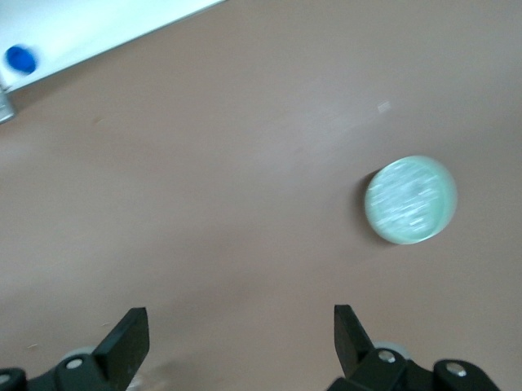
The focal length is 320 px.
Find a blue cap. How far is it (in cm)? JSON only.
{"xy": [17, 59], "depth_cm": 50.9}
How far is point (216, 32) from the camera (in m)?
0.525
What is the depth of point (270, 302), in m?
0.540
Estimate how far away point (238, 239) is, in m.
0.535
